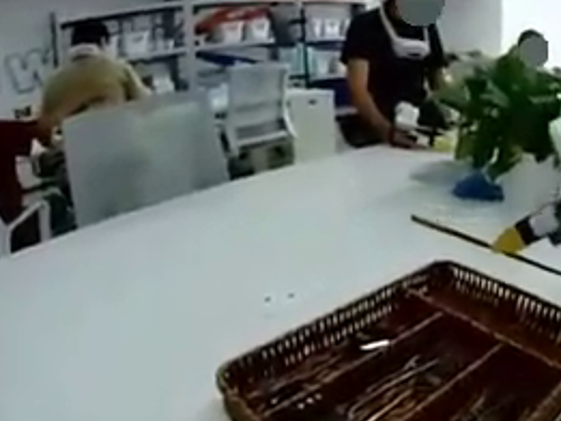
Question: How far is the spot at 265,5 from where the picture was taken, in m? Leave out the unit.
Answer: 4.521

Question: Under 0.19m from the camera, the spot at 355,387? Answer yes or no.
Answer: No.

